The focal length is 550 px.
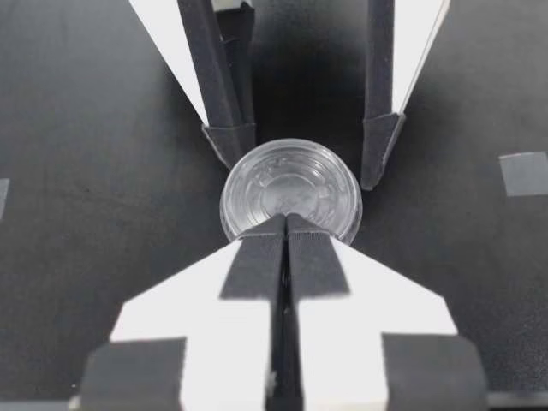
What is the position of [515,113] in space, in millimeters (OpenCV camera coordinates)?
(88, -35, 214)

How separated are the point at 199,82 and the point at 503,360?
0.430 feet

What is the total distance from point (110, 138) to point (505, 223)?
0.512 feet

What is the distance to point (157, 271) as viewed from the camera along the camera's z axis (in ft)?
0.65

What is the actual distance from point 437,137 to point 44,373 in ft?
0.55

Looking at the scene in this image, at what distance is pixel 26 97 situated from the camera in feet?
0.77

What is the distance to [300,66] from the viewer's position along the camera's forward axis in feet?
0.75

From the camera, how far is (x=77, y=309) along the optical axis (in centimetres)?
19.4

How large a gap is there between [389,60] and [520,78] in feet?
0.32

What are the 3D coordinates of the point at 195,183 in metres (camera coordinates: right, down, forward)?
(-0.037, -0.007, 0.211)

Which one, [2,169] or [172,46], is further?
[2,169]

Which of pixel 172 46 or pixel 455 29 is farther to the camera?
pixel 455 29

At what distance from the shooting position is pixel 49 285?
0.20 meters

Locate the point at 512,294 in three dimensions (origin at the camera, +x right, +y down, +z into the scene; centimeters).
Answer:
(7.6, 3.1, 18.6)

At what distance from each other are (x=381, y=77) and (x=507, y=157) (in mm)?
79

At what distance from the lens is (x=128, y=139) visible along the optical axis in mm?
221

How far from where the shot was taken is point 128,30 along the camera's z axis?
9.61 inches

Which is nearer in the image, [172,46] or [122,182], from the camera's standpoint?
[172,46]

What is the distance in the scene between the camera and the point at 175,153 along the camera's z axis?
0.712 feet

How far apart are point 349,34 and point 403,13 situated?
97 mm

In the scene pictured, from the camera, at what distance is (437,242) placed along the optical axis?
19.5 cm
